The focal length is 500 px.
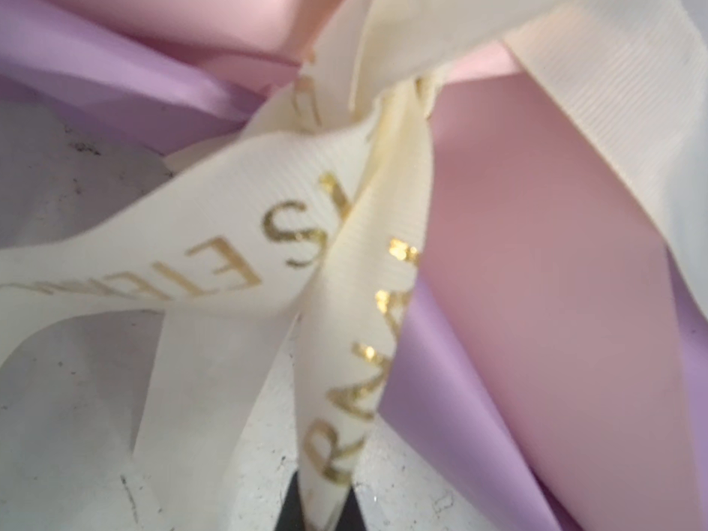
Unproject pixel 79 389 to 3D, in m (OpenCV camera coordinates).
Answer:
(-0.075, 0.031, 0.138)

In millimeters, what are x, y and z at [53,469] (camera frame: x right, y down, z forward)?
(-81, 51, 137)

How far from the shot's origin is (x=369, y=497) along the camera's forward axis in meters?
0.17

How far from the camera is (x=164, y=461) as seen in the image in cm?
14.7

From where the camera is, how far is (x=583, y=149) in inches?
3.43

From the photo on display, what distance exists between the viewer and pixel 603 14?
0.07 m

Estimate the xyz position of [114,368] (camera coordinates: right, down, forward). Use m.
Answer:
(-0.067, 0.026, 0.140)

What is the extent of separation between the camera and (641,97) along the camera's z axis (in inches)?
3.16

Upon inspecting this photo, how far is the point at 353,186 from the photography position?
6.4 cm

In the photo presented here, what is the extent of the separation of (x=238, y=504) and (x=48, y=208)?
0.10m

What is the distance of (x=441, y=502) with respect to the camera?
0.18m

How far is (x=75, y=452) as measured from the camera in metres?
0.14

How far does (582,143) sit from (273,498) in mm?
127

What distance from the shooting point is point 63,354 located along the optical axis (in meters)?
0.14

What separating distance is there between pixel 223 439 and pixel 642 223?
0.12 m

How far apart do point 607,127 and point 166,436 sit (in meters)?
0.13

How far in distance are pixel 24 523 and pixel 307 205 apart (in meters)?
0.13
